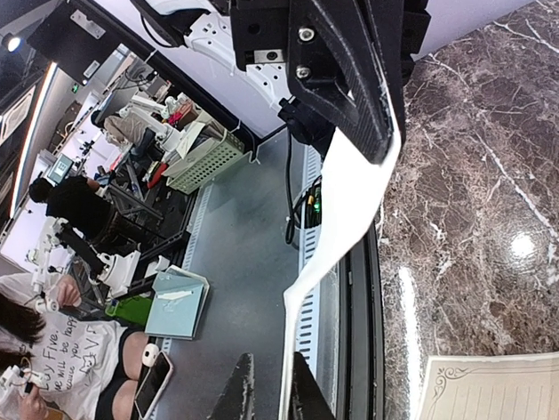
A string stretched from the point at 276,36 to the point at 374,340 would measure 31.8 centimeters.
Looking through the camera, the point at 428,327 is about 27.9 centimeters away.
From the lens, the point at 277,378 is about 7.5 centimeters away.
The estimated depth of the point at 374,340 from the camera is 31.8 centimeters.
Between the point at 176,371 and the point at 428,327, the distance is 46.8 centimeters.
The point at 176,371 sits 51.4 centimeters from the camera.
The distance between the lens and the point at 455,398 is 21.7 centimeters.
